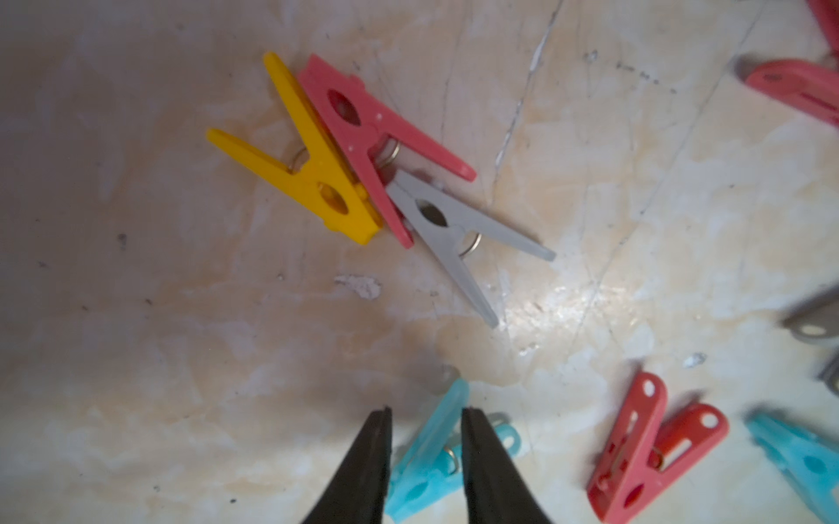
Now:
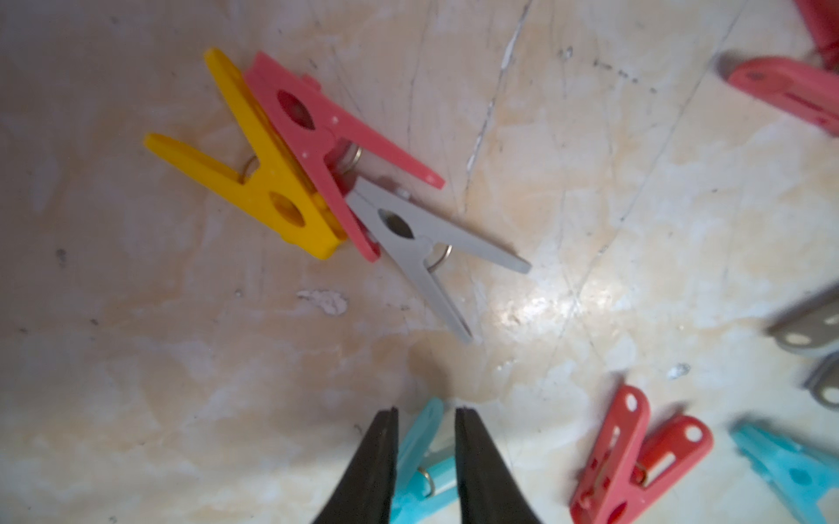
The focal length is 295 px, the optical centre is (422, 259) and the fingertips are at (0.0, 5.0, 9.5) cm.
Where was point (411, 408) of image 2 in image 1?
[436, 389]
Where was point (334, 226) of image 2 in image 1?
[373, 215]
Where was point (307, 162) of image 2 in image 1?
[352, 154]
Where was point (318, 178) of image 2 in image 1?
[361, 169]
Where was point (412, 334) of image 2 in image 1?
[440, 319]
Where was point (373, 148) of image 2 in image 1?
[412, 143]
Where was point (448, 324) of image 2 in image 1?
[477, 309]
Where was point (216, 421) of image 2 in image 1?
[255, 397]
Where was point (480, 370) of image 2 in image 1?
[504, 355]
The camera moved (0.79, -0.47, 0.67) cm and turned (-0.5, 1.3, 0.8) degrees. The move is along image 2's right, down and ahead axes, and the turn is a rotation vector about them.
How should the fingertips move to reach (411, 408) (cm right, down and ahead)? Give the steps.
Match in image 1: (436, 389)
Lens distortion: small
With the camera's turn undone = (436, 389) rotated by (0.5, -1.3, -0.8) degrees = (431, 386)
Shift in y = 386 - 408 = -22 px
Pixels from centre = 386 - 259 = 127 px
Depth = (focal length * move down - pixels from centre * move ahead) / shift = (295 * (-0.47) - 127 * 0.67) / (-22) = (-138.65 - 85.09) / (-22) = -223.74 / (-22) = 10.2 cm
Right of the camera ≈ -0.4 cm
Down from the camera ≈ 4.8 cm
From the fingertips = (right, down, depth) - fingertips = (-0.4, 4.8, 10.2) - (0.0, 5.0, 9.5) = (-0.4, -0.2, 0.7) cm
Would closing now pinch that exact spot? maybe
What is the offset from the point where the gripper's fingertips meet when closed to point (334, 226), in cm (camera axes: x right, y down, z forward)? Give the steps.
Match in image 1: (373, 215)
Lens distortion: small
With the camera's turn undone = (373, 215) rotated by (0.5, -1.3, -0.8) degrees = (365, 213)
Shift in x = 365 - 334 = 31 px
Pixels from centre = 365 - 422 = -57 px
Depth = (focal length * move right - pixels from centre * move ahead) / shift = (295 * 0.79 - (-57) * 0.67) / 31 = (233.05 - (-38.19)) / 31 = 271.24 / 31 = 8.7 cm
Right of the camera = (x - centre x) * depth / focal length = (334 - 422) * 8.7 / 295 = -2.6 cm
Down from the camera = (y - centre y) * depth / focal length = (226 - 259) * 8.7 / 295 = -1.0 cm
From the fingertips = (right, down, depth) - fingertips = (-2.6, -1.0, 8.7) - (0.0, 5.0, 9.5) = (-2.6, -6.0, -0.8) cm
Would closing now pinch that exact spot? no
